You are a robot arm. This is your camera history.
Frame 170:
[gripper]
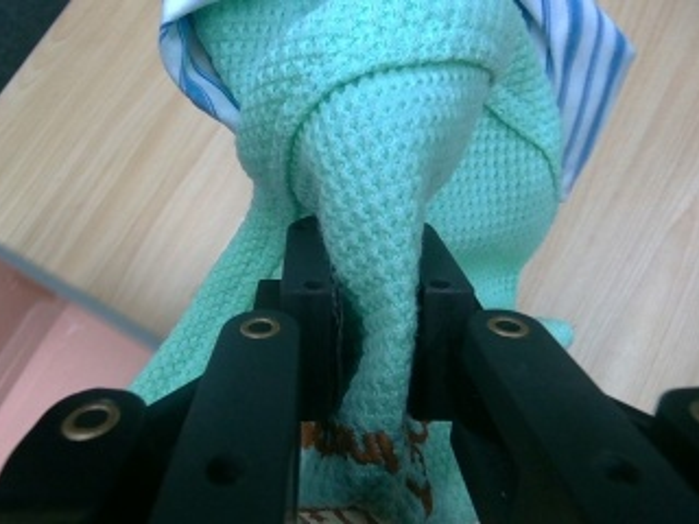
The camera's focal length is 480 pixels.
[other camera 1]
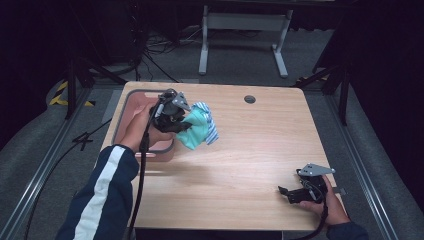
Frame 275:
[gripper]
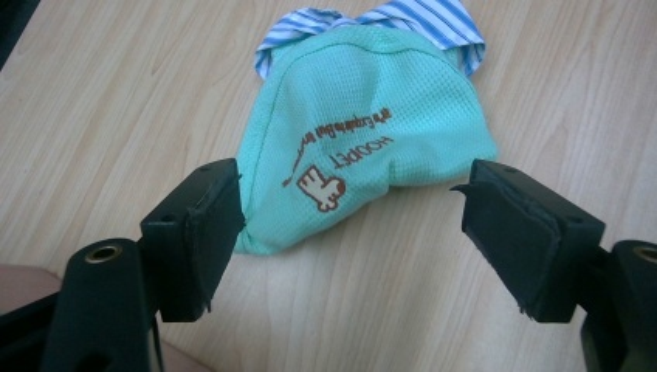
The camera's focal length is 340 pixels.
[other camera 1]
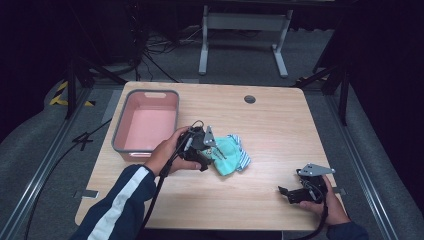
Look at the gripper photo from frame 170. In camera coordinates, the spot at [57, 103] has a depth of 0.35 m.
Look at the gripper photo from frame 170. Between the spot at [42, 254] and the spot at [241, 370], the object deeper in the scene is the spot at [42, 254].
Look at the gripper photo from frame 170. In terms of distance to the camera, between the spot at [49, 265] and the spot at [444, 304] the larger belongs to the spot at [49, 265].
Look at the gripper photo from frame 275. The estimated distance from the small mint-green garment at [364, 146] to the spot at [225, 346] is 0.15 m.
